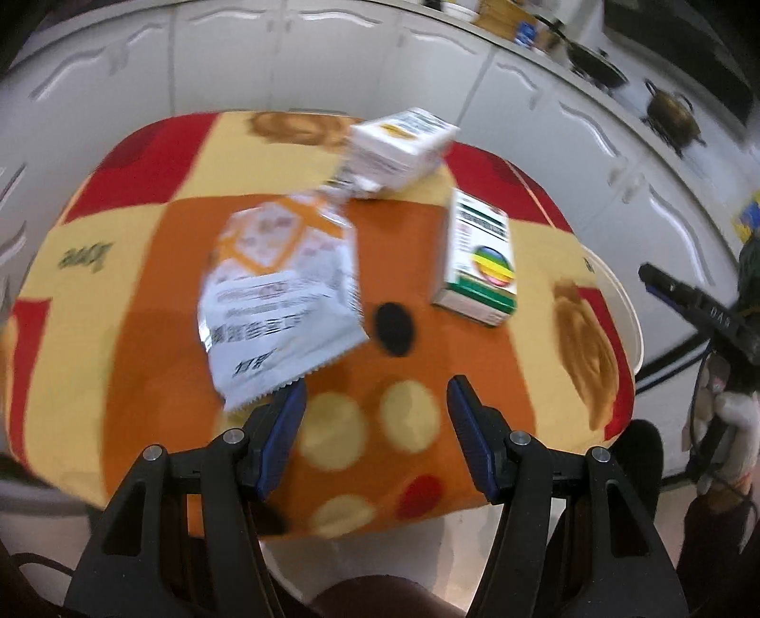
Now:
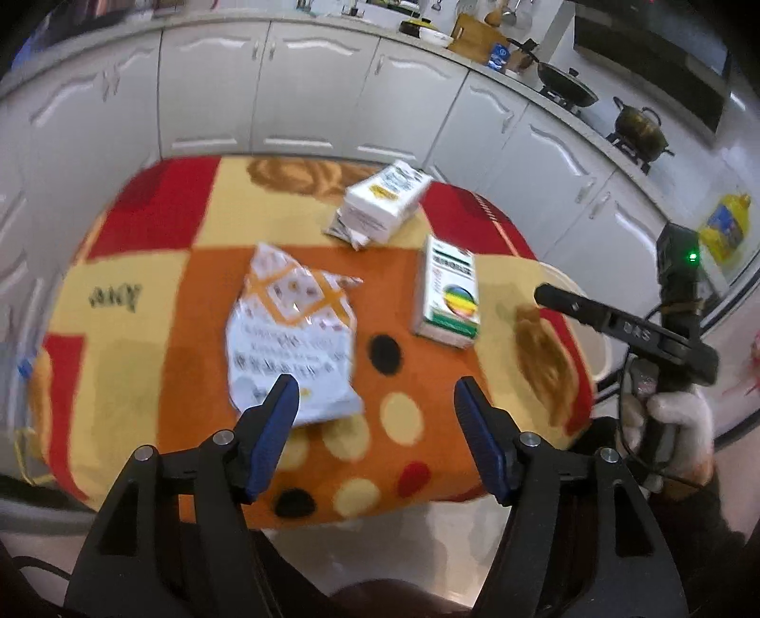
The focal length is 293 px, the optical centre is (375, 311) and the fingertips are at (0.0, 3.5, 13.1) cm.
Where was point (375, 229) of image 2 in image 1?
[388, 173]
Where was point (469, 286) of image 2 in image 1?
[504, 249]
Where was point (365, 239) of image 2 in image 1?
[375, 187]
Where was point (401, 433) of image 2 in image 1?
[409, 430]
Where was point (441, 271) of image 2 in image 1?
[470, 228]
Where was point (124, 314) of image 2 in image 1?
[91, 275]
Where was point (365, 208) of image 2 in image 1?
[376, 148]
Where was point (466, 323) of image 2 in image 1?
[500, 293]
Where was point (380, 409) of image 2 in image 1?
[383, 397]
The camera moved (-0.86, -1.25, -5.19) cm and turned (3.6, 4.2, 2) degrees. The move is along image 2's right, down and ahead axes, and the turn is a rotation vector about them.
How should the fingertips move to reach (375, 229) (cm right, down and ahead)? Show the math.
Same point in image 1: (388, 173)
Lens distortion: too large to triangulate
Depth ≈ 24.2 cm
Right of the camera ≈ 0.0 cm
Down from the camera ≈ -7.0 cm
Offset = (right, down, depth) − fingertips = (0.0, -7.0, 24.2) − (0.0, 3.5, 13.1) = (0.0, -10.5, 11.1) cm
Would the fingertips close on that exact spot? no
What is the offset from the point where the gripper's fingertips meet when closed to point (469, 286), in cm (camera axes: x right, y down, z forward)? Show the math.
Same point in image 1: (504, 249)
Lens distortion: too large to triangulate
Depth ≈ 25.2 cm
Right of the camera ≈ 8.4 cm
Down from the camera ≈ -2.2 cm
Offset = (right, down, depth) − fingertips = (8.4, -2.2, 25.2) − (0.0, 3.5, 13.1) = (8.4, -5.7, 12.1) cm
Would the fingertips close on that exact spot? no
